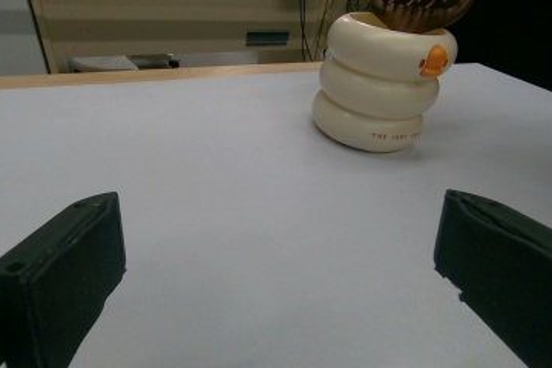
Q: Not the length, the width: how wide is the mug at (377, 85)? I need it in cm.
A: Approximately 9.9 centimeters.
